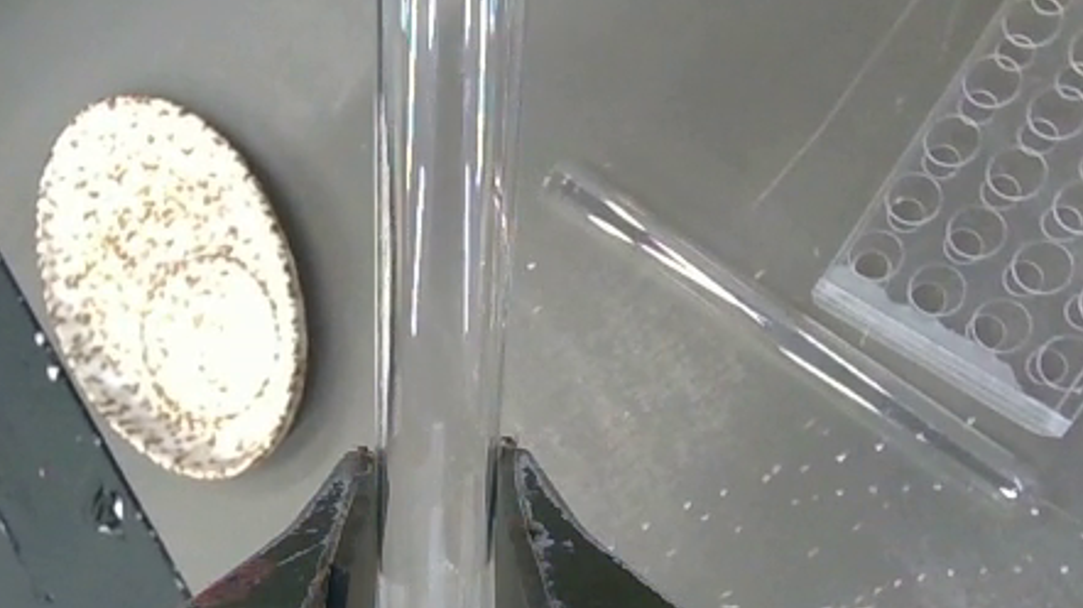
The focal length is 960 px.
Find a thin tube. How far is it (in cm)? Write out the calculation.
Location: (883, 395)
Opposite edges: (549, 177), (1030, 498)
Size in pixels = √((1030 − 549)² + (498 − 177)²) = 578 px
Actual size ≈ 18.4 cm
Distance = focal length × actual size ÷ size in pixels = 960 × 18.4 ÷ 578 = 30.6 cm
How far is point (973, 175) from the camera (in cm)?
26.7
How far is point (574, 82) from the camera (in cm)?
34.1
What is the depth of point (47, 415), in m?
0.416
